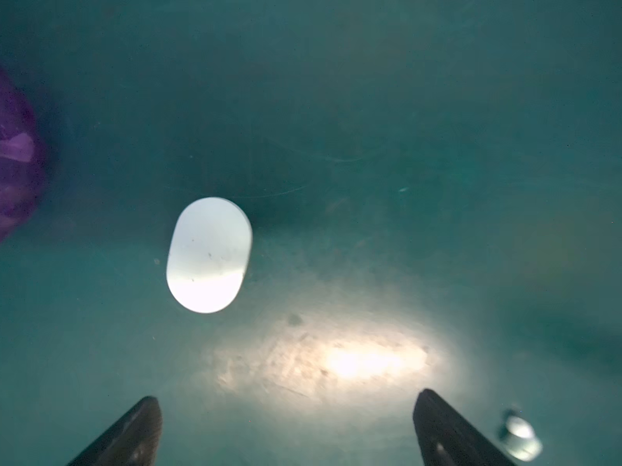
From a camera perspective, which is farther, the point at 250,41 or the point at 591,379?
the point at 591,379

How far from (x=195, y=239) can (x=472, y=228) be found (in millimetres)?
180

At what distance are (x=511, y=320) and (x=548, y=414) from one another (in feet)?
0.290

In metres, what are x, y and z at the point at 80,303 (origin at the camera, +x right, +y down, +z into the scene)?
(-0.146, 0.041, 0.147)

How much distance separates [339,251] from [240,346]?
0.089 metres

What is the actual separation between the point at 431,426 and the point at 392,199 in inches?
4.75

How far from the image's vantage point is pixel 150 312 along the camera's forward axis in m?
0.156

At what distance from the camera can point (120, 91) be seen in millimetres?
143

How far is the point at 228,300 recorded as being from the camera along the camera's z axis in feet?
0.461

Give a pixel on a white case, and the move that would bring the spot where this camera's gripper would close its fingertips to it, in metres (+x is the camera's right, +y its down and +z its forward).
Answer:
(208, 255), offset (-0.045, -0.046, 0.045)

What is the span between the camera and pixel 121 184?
14.7cm

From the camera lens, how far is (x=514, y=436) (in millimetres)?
217

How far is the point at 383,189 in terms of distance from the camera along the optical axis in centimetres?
17.7

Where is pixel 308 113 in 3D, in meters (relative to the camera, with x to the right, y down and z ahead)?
(-0.003, -0.066, 0.164)

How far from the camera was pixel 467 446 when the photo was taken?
78 mm

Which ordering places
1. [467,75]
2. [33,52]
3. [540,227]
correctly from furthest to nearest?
1. [540,227]
2. [467,75]
3. [33,52]

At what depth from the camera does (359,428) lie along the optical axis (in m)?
0.192

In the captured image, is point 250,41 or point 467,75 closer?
point 250,41
